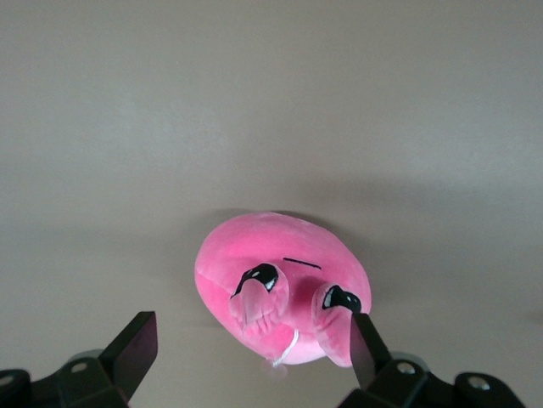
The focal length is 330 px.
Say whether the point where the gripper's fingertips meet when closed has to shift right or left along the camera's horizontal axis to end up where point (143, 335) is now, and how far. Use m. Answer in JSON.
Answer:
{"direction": "left", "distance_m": 0.045}

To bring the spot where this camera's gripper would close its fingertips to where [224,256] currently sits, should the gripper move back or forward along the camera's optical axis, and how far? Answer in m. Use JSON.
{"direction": "forward", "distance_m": 0.145}

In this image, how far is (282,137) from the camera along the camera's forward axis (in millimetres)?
397

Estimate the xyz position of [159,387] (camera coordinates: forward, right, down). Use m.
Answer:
(0.444, -0.155, 0.244)

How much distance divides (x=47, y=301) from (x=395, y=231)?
46.0 cm

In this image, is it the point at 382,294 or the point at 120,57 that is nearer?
the point at 120,57

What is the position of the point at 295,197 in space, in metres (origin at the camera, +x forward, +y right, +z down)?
(0.408, 0.027, -0.012)

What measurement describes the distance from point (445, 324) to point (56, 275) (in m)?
0.51

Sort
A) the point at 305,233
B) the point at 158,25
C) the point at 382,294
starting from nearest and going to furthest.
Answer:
the point at 305,233
the point at 158,25
the point at 382,294

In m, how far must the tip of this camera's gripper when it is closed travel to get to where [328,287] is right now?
0.11

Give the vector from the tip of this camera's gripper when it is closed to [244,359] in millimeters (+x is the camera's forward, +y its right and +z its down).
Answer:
(274, -29, 140)

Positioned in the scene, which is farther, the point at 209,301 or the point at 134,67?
the point at 134,67

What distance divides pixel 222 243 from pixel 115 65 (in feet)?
0.83

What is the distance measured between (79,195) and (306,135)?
291mm

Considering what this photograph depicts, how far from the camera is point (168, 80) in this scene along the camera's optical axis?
1.271 feet

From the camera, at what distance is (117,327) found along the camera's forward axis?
0.43 m

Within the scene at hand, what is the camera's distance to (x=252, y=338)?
0.29 metres

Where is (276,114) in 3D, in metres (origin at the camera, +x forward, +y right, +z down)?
(0.393, 0.002, -0.111)

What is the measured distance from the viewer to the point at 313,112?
393 millimetres

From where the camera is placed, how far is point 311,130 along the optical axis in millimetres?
396

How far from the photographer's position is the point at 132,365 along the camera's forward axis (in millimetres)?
127

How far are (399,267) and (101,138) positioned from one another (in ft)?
1.33

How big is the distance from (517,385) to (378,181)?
0.34 meters

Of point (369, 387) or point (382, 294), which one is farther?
point (382, 294)

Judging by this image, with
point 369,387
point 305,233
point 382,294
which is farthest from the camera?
point 382,294

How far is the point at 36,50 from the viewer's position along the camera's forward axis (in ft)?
1.25

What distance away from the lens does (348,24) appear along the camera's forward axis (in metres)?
0.38
